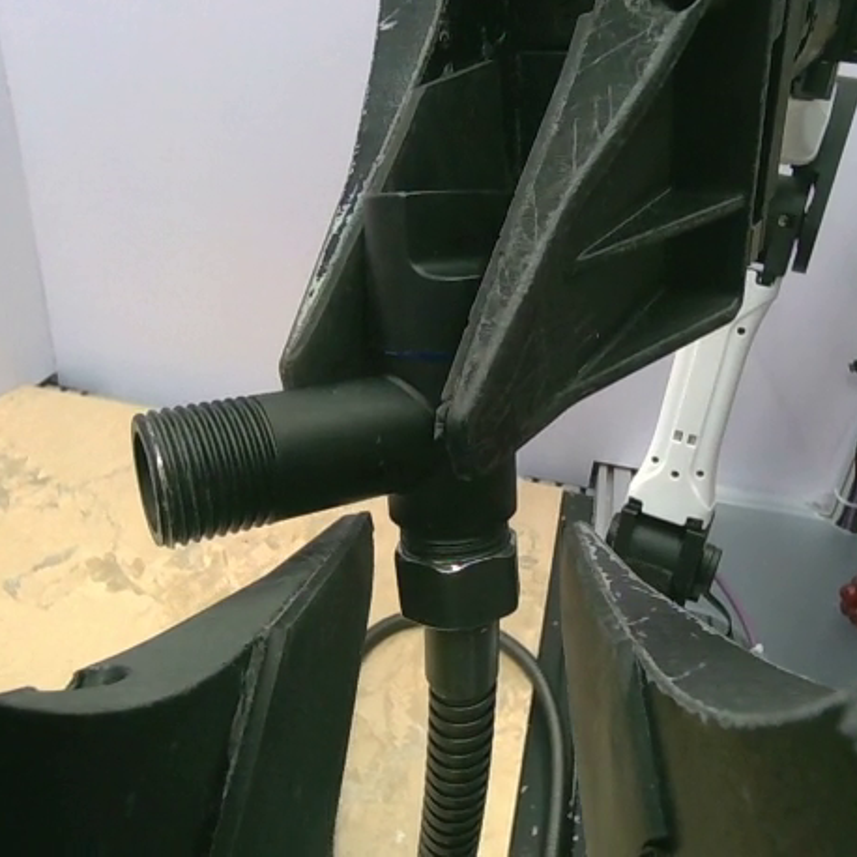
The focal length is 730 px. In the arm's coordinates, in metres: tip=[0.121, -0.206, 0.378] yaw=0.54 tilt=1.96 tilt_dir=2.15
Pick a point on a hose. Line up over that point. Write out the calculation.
Hose: pixel (468, 721)
Spot straight below the gripper: (463, 534)
Error right in the image ≈ 0.004 m
Error up in the image ≈ -0.021 m
Image right, in the arm's axes = (cos(yaw), sin(yaw)) = (cos(0.54), sin(0.54)) = (0.858, 0.514)
Image up, in the arm's axes = (-sin(yaw), cos(yaw)) = (-0.514, 0.858)
Move = error right × image right + error up × image up = 0.004 × (0.858, 0.514) + (-0.021) × (-0.514, 0.858) = (0.014, -0.016) m
Target = tip + move = (0.121, -0.206) + (0.014, -0.016) = (0.135, -0.222) m
Length of the move = √(0.014² + (-0.016)²) = 0.021 m
Lined up before the move (within 0.02 m)? 0.021 ≥ 0.02, so no
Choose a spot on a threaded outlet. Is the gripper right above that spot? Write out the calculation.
Threaded outlet: pixel (203, 455)
Spot straight below the gripper: (463, 534)
Error right in the image ≈ -0.037 m
Error up in the image ≈ -0.035 m, after correcting for the viewing angle (in raw pixels, the point is above the landing spot)
Image right, in the arm's axes = (cos(yaw), sin(yaw)) = (cos(0.54), sin(0.54)) = (0.858, 0.514)
Image up, in the arm's axes = (-sin(yaw), cos(yaw)) = (-0.514, 0.858)
Move = error right × image right + error up × image up = -0.037 × (0.858, 0.514) + (-0.035) × (-0.514, 0.858) = (-0.014, -0.049) m
Target = tip + move = (0.121, -0.206) + (-0.014, -0.049) = (0.107, -0.255) m
Length of the move = √((-0.014)² + (-0.049)²) = 0.051 m
Lined up (within 0.02 m)? 0.051 ≥ 0.02, so no
